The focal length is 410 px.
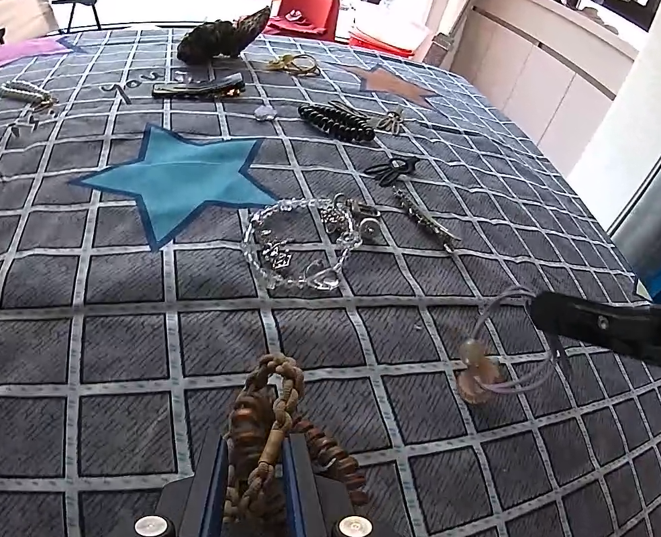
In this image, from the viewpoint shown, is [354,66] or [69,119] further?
[354,66]

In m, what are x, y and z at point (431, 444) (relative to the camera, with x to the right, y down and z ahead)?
(0.046, 0.073, 0.164)

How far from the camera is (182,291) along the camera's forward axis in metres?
0.180

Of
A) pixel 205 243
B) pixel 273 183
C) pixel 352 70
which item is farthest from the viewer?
pixel 352 70

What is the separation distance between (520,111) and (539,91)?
0.146 meters

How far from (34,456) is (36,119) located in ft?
0.920

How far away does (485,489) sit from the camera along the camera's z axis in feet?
0.511

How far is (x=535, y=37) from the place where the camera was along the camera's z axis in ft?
4.826

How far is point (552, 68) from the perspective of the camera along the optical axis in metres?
1.415

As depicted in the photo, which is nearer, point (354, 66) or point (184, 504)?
point (184, 504)

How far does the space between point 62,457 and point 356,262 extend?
0.173m

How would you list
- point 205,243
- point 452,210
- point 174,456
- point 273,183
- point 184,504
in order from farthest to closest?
point 452,210, point 273,183, point 205,243, point 174,456, point 184,504

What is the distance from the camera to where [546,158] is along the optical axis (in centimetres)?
49.1

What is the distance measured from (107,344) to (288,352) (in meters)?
0.078

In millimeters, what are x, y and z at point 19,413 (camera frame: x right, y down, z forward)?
(-118, 52, 119)

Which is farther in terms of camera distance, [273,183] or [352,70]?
[352,70]

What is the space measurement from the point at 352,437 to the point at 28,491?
0.419ft

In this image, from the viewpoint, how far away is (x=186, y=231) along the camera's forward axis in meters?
0.211

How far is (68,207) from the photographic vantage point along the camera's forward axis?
20.2 cm

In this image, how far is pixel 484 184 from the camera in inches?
13.85

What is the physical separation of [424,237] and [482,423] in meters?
0.126

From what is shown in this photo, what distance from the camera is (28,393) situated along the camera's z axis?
4.95 inches

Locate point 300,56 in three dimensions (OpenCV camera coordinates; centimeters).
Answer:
(-2.4, -25.6, 45.1)
